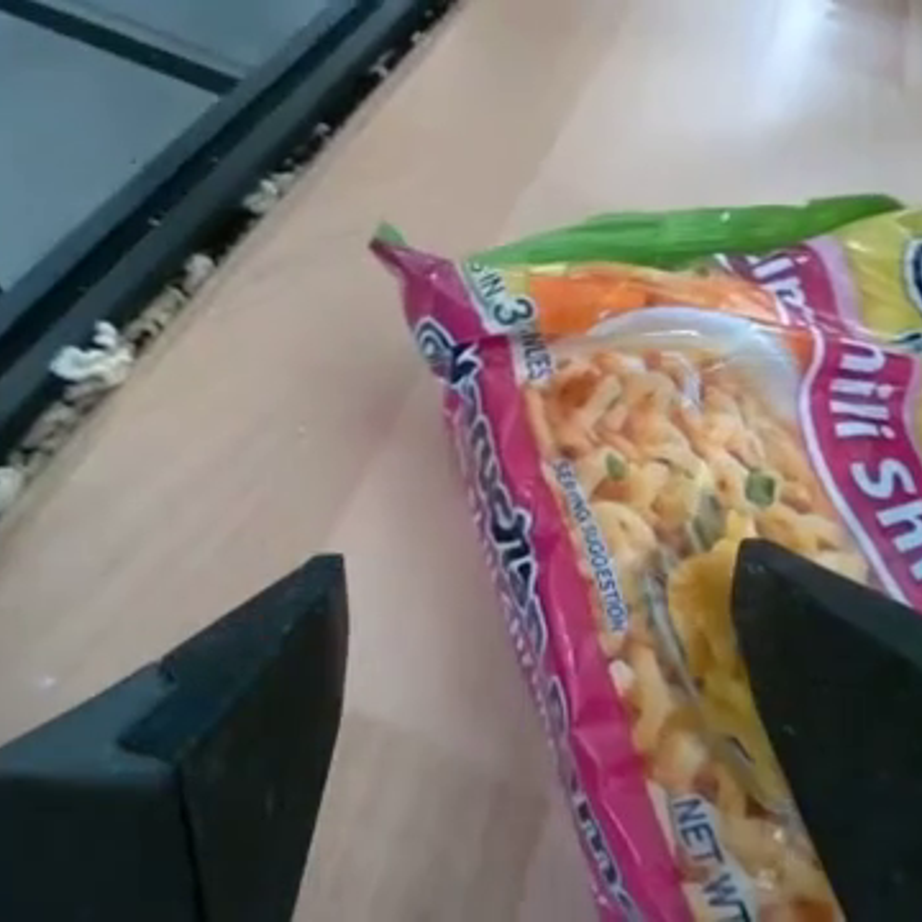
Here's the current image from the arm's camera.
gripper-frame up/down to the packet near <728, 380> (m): up 0.025
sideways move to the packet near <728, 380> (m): right 0.027
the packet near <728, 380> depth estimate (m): 0.118
